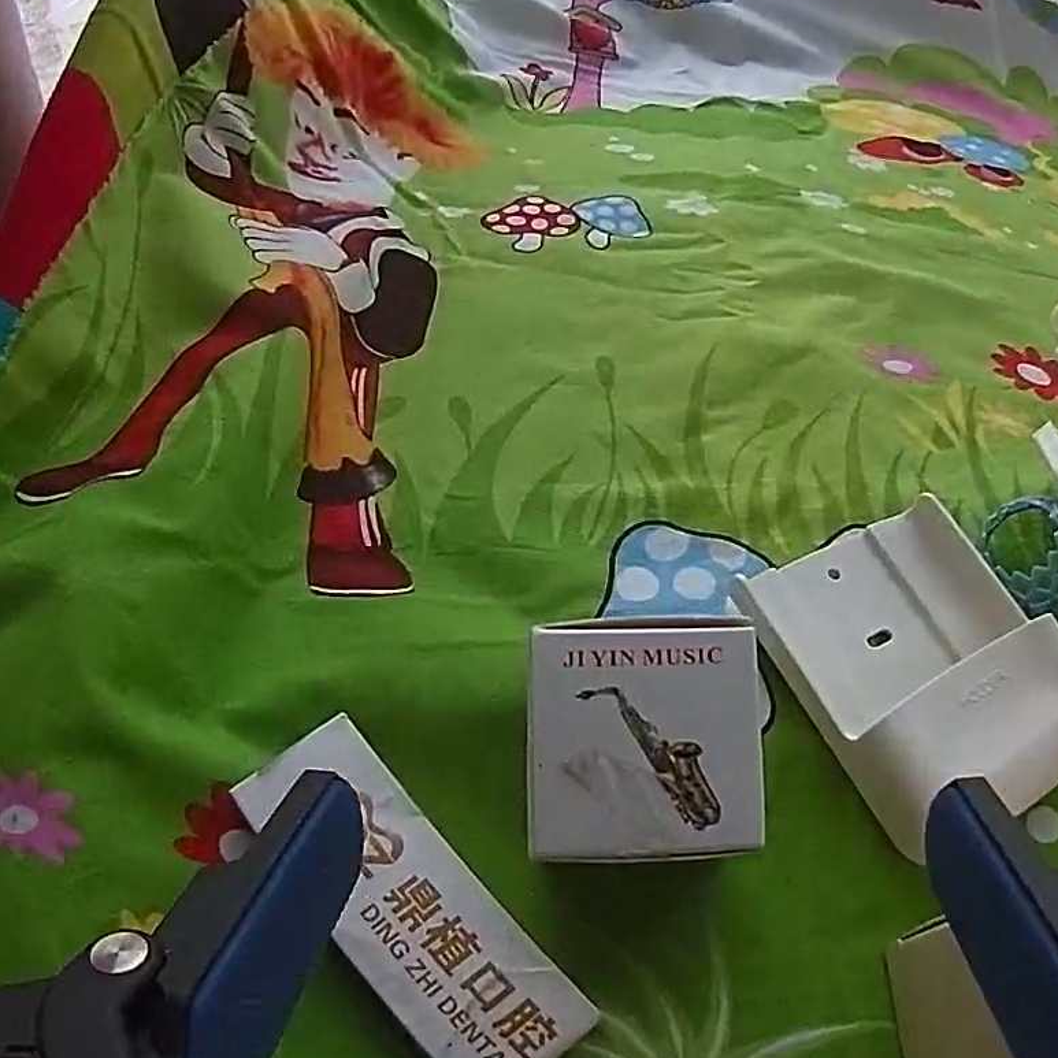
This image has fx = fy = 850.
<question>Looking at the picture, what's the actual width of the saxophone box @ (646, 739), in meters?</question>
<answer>About 0.039 meters.</answer>
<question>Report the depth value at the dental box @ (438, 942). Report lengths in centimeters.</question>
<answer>Depth: 14.1 centimeters.</answer>
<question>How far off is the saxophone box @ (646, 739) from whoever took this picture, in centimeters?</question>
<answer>Estimated at 13.9 centimeters.</answer>
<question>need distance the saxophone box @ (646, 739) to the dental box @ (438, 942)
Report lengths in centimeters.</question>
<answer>5.6 centimeters</answer>
